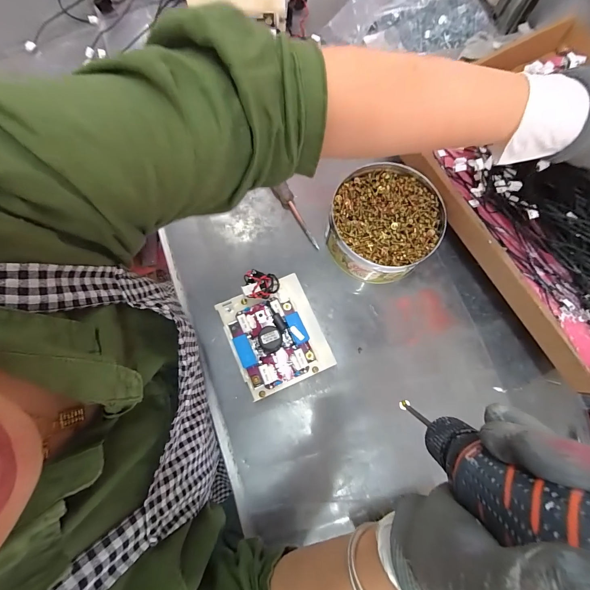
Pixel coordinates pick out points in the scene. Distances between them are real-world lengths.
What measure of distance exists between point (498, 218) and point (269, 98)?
352 millimetres

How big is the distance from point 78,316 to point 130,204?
0.258 feet

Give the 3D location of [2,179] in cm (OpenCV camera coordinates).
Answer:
(-13.4, -5.2, 14.2)

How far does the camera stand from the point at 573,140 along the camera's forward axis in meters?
0.235

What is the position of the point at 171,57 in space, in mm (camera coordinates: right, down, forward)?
(-73, -139, 187)

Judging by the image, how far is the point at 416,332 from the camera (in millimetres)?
408

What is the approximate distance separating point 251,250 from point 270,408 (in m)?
0.219

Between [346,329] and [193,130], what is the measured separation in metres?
0.293

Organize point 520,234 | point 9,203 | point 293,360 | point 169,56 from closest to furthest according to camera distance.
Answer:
point 9,203 < point 169,56 < point 293,360 < point 520,234

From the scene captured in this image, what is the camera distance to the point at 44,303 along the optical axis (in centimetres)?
17.4

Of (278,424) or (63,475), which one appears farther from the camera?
(278,424)

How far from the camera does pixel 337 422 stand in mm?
381

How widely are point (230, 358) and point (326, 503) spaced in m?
0.212

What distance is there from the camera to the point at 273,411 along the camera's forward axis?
1.237 ft

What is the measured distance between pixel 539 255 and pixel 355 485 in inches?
14.63

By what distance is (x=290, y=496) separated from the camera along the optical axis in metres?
0.356

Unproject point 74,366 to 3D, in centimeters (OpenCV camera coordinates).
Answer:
(-12.0, 4.0, 16.4)

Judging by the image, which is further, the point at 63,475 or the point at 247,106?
the point at 247,106

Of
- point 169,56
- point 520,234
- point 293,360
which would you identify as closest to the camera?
point 169,56

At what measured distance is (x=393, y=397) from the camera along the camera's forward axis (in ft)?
1.259

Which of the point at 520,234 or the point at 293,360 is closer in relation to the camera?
the point at 293,360

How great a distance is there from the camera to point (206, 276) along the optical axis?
16.88 inches

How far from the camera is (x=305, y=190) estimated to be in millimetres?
481
